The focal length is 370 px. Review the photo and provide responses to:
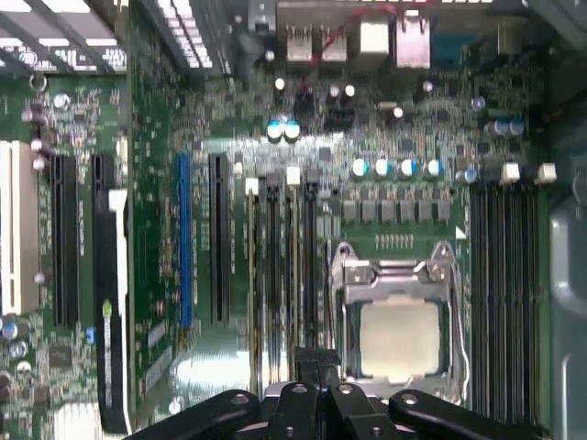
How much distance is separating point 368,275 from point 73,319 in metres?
0.159

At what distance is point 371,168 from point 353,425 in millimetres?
142

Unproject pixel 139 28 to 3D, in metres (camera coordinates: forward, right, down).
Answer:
(0.133, -0.056, -0.073)

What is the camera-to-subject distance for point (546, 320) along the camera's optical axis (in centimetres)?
20.5

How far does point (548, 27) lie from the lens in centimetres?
18.6

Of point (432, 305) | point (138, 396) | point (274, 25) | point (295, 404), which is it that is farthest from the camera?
point (432, 305)

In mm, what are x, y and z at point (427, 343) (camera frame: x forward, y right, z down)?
(195, 73, 64)

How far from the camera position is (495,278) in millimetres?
200

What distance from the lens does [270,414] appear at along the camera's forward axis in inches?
3.93

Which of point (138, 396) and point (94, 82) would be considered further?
point (94, 82)

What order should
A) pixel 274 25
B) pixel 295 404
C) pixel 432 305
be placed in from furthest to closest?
pixel 432 305 → pixel 274 25 → pixel 295 404

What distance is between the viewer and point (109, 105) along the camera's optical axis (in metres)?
0.195

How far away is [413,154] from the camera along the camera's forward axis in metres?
0.203

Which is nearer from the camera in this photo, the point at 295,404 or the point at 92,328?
the point at 295,404

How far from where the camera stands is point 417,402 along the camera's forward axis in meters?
0.102

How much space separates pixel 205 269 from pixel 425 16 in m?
0.168

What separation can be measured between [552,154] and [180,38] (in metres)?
0.206

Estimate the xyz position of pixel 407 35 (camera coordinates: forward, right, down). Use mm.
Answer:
(173, 55, -91)

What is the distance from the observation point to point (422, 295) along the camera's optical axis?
0.196 m

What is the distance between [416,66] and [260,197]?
10.1 cm

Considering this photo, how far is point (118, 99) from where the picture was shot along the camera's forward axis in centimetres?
19.5

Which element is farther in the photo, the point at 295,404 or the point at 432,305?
the point at 432,305

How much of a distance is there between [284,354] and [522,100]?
197 mm
